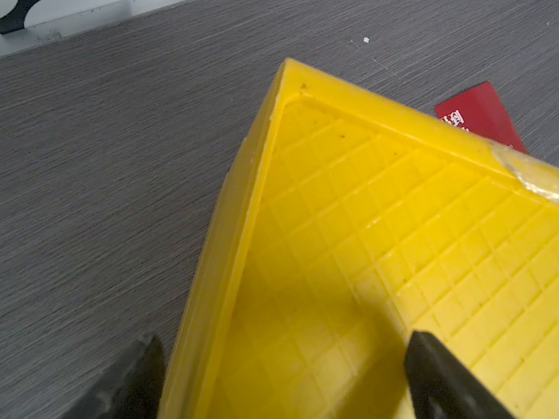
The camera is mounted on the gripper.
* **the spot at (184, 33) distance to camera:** 33.0 centimetres
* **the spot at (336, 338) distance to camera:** 9.8 centimetres
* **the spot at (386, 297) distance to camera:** 10.2 centimetres
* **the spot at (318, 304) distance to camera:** 9.8 centimetres
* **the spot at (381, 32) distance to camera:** 39.3 centimetres
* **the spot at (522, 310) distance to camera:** 11.4 centimetres
